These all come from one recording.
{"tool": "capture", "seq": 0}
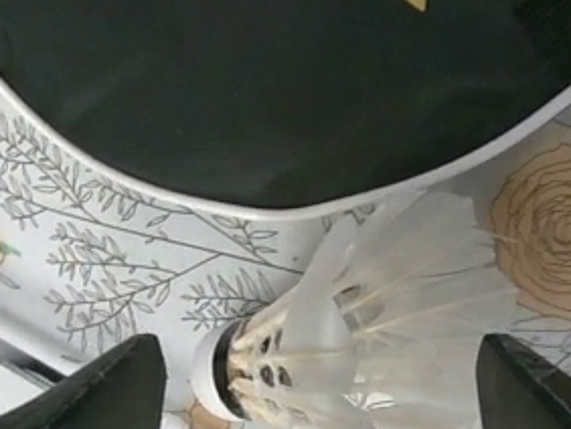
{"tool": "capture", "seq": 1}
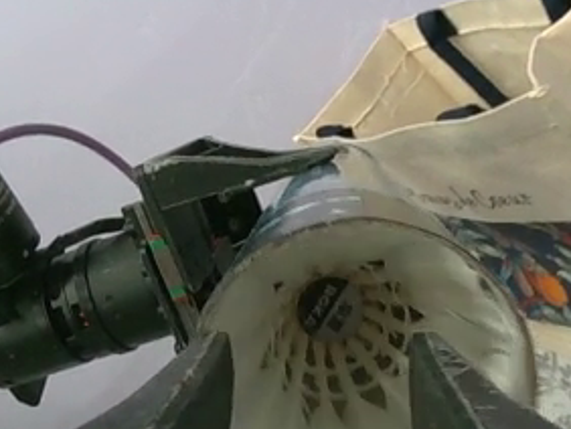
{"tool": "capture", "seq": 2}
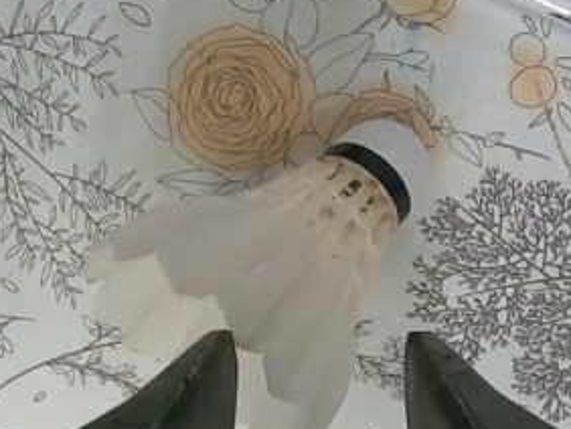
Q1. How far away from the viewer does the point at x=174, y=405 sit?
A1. Roughly 10.4 cm from the viewpoint.

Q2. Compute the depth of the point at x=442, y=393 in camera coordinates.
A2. Depth: 10.7 cm.

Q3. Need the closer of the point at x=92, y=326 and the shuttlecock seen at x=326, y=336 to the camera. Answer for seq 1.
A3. The shuttlecock seen at x=326, y=336 is in front.

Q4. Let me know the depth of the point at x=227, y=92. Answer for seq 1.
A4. Roughly 74.0 cm.

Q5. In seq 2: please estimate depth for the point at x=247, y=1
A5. 21.6 cm or so.

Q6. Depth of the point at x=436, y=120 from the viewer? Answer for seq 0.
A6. Somewhere near 16.8 cm.

